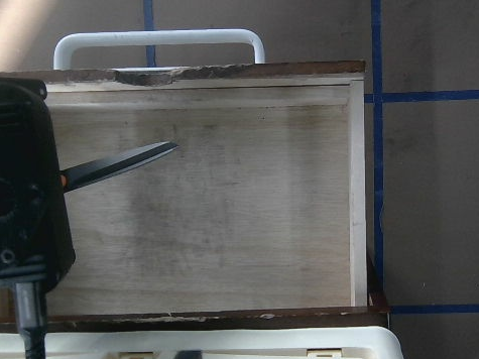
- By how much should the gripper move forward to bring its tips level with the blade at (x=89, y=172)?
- In the gripper's forward direction, the gap from the tips to the blade at (x=89, y=172) measures 4.7in.
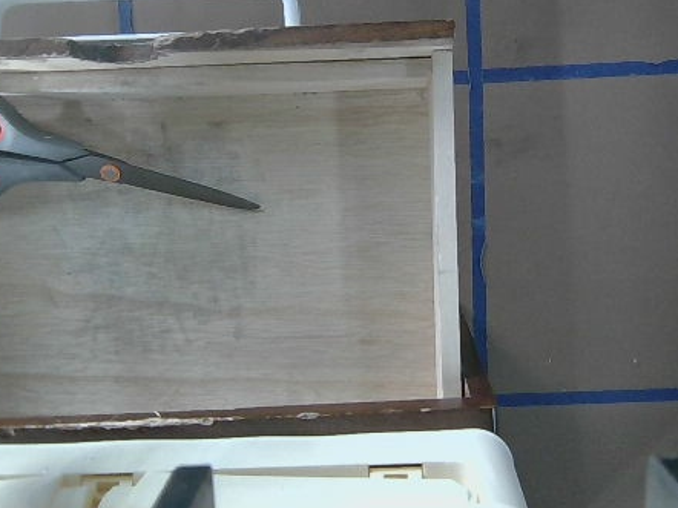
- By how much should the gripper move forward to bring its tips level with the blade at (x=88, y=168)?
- In the gripper's forward direction, the gap from the tips to the blade at (x=88, y=168) measures 8.8in.
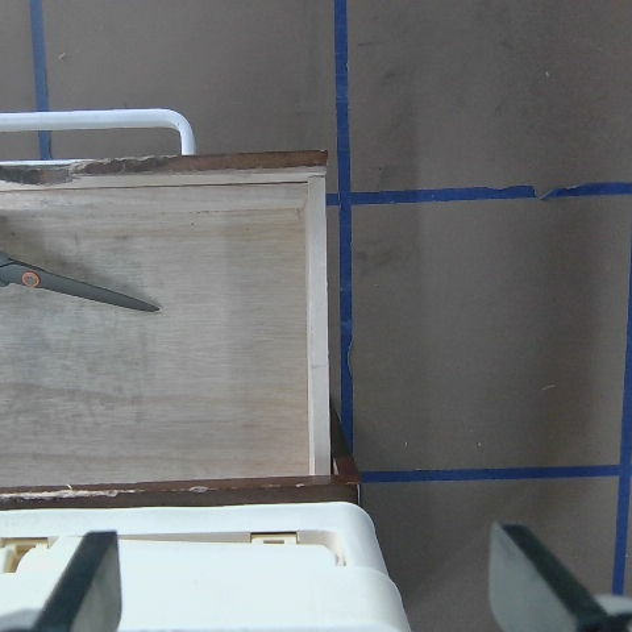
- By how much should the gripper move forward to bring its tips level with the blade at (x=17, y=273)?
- In the gripper's forward direction, the gap from the tips to the blade at (x=17, y=273) measures 8.8in.
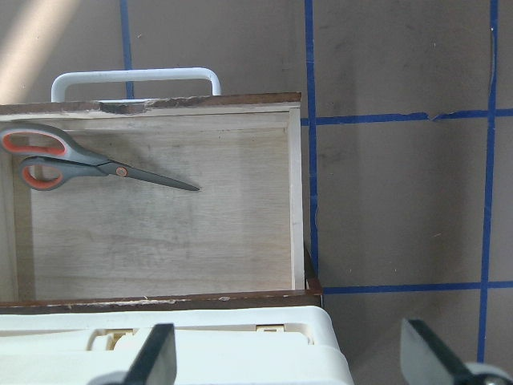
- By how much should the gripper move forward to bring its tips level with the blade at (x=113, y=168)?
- In the gripper's forward direction, the gap from the tips to the blade at (x=113, y=168) measures 8.8in.
